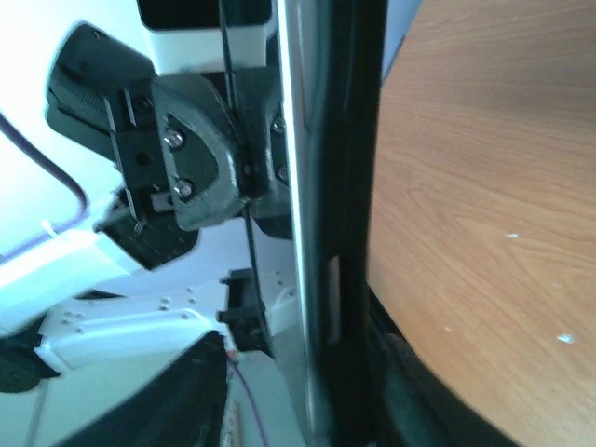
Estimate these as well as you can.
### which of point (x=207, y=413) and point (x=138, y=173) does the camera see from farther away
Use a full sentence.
Of point (x=207, y=413) and point (x=138, y=173), the one sitting further away is point (x=138, y=173).

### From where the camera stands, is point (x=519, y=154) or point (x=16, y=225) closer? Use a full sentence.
Of point (x=519, y=154) and point (x=16, y=225), nearest the camera position is point (x=519, y=154).

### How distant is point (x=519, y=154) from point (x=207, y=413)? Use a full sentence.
The direct distance between point (x=207, y=413) and point (x=519, y=154) works out to 0.304 m.

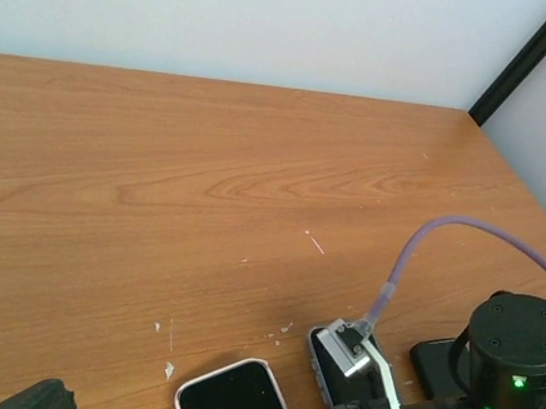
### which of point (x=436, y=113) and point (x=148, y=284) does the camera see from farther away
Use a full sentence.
Of point (x=436, y=113) and point (x=148, y=284), the one sitting further away is point (x=436, y=113).

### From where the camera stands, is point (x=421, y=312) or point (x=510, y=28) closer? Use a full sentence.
Of point (x=421, y=312) and point (x=510, y=28), nearest the camera position is point (x=421, y=312).

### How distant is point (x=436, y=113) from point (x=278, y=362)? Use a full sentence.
The direct distance between point (x=278, y=362) and point (x=436, y=113) works out to 0.614 m.

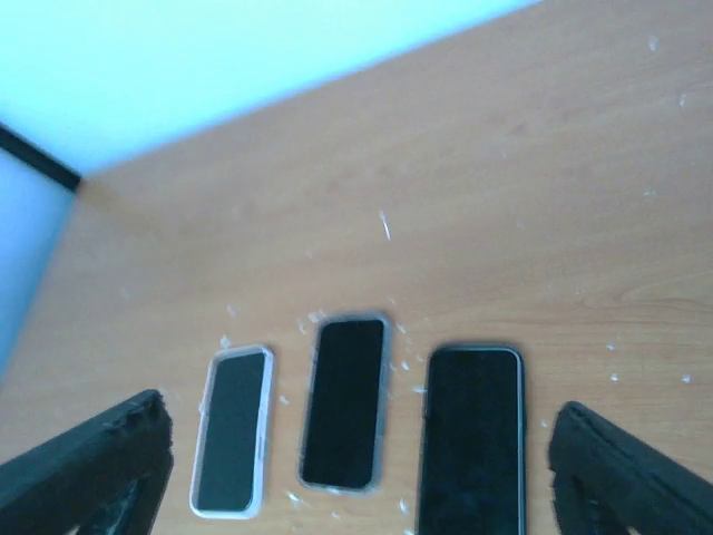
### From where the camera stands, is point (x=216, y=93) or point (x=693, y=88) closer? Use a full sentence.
Of point (x=216, y=93) and point (x=693, y=88), nearest the camera position is point (x=693, y=88).

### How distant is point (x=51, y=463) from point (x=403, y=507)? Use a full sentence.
The direct distance between point (x=403, y=507) and point (x=51, y=463) works out to 0.323 m.

